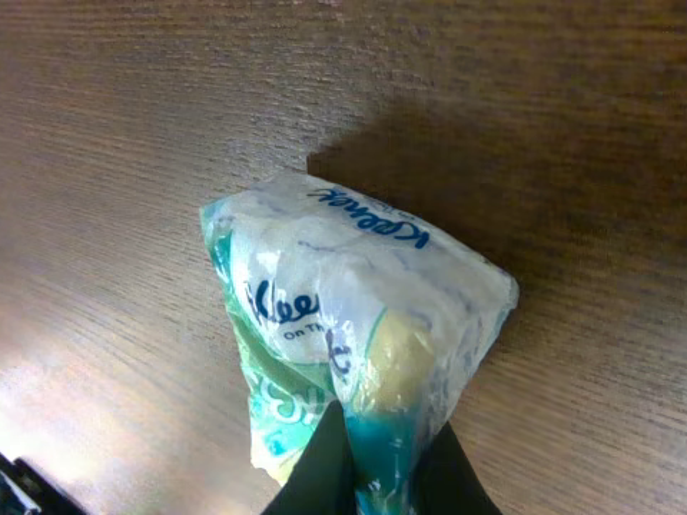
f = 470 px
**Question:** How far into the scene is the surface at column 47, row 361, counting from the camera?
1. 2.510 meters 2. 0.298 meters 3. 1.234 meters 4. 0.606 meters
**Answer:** 2

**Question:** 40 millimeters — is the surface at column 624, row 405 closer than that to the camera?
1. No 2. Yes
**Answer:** 1

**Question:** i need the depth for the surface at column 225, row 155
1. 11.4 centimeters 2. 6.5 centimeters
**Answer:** 1

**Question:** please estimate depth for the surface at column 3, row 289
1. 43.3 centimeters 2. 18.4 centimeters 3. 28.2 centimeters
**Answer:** 3

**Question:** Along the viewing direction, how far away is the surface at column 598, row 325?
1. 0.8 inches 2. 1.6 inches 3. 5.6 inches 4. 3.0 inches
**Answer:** 4

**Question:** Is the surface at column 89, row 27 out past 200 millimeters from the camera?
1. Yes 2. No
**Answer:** 2

